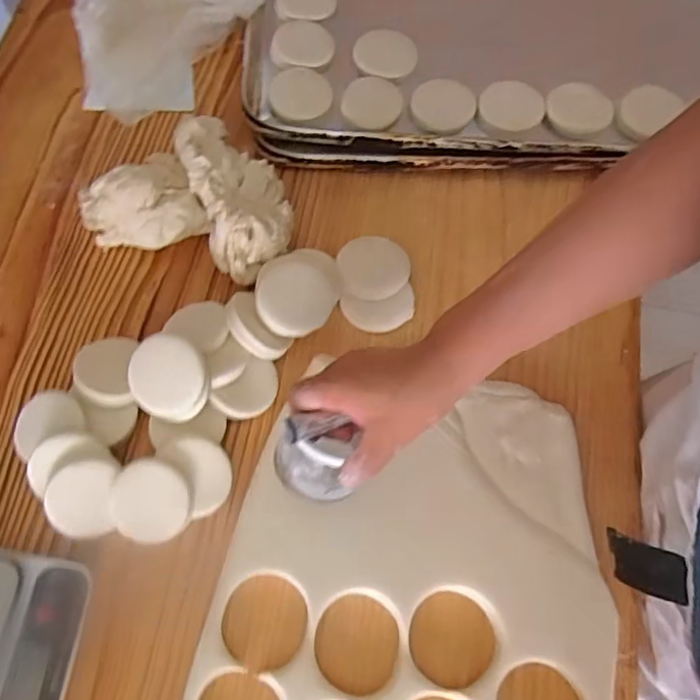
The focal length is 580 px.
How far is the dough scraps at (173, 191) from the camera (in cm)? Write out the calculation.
Edges: (78, 208), (293, 209)
Physical size ~ 21.7 cm
Size in the image = sqrt((293 - 78)**2 + (209 - 208)**2) = 215 px
Depth = focal length * physical size / size in the image = 580 * 21.7 / 215 = 58.5 cm
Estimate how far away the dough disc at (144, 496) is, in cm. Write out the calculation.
Edges: (149, 457), (149, 545)
Physical size ~ 7.6 cm
Size in the image = 545 - 457 = 88 px
Depth = focal length * physical size / size in the image = 580 * 7.6 / 88 = 50.1 cm
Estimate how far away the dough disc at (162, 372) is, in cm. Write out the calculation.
Edges: (168, 334), (168, 421)
Physical size ~ 7.9 cm
Size in the image = 421 - 334 = 87 px
Depth = focal length * physical size / size in the image = 580 * 7.9 / 87 = 52.7 cm
